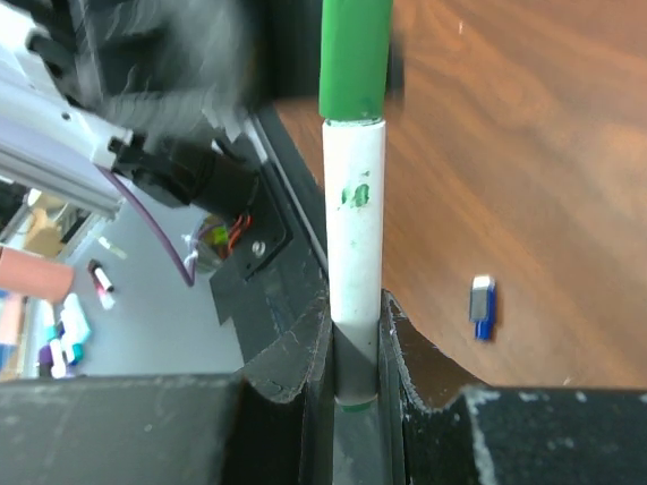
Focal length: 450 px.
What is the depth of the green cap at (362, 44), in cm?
8.1
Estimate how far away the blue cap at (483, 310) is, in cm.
28.4
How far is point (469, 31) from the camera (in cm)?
38.8
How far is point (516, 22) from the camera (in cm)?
35.9
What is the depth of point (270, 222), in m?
0.45
